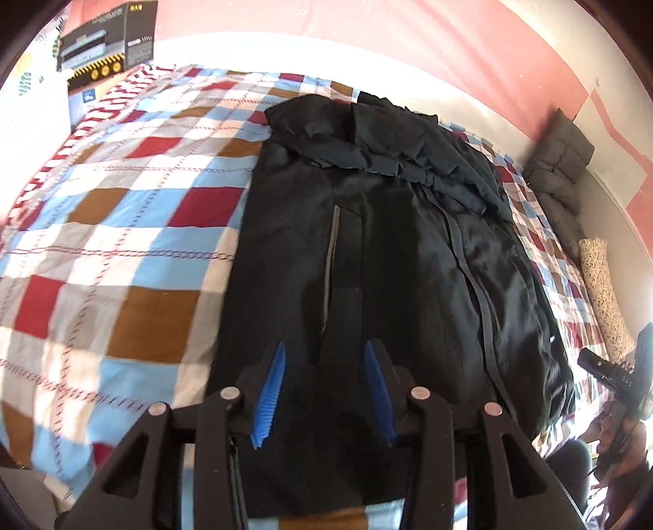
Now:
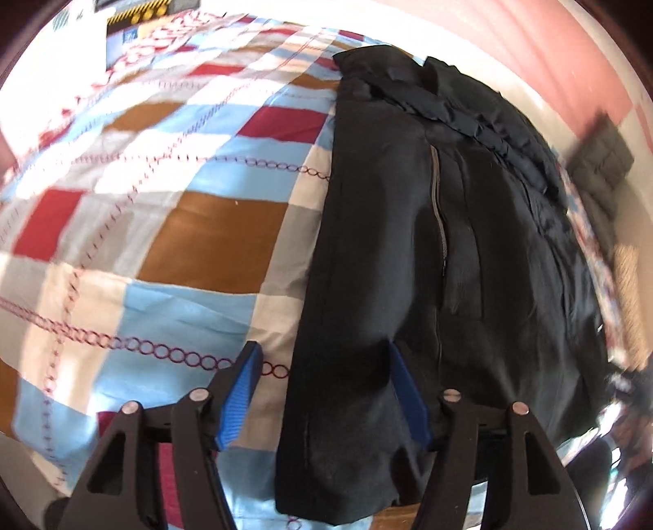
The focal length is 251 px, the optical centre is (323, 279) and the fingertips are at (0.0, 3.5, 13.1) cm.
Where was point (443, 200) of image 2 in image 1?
[334, 266]
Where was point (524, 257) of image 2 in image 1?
[416, 308]
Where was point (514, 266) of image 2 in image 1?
[403, 319]
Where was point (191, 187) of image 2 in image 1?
[133, 282]
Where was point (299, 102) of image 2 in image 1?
[221, 178]
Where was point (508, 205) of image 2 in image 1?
[411, 252]
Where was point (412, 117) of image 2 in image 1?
[325, 173]
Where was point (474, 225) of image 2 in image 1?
[364, 284]
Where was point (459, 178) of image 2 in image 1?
[358, 236]
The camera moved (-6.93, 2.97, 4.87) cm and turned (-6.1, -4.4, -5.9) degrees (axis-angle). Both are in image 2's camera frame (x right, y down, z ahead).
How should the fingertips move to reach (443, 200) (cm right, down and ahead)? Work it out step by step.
Match in image 1: (334, 266)
Lens distortion: too large to triangulate
Depth by eye ~ 17.9 cm
Right of the camera ~ 9.7 cm
Down from the camera ~ -6.3 cm
Offset = (right, down, depth) - fingertips = (9.7, -6.3, 17.9) - (0.0, 3.5, 13.1) = (9.7, -9.8, 4.8) cm
Between the fingers? no
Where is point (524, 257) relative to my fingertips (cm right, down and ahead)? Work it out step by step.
Match in image 1: (416, 308)
Lens distortion: too large to triangulate
Depth by eye ~ 16.2 cm
Right of the camera ~ 17.1 cm
Down from the camera ~ -1.9 cm
Offset = (right, down, depth) - fingertips = (17.1, -1.9, 16.2) - (0.0, 3.5, 13.1) = (17.1, -5.4, 3.1) cm
Between the fingers? no
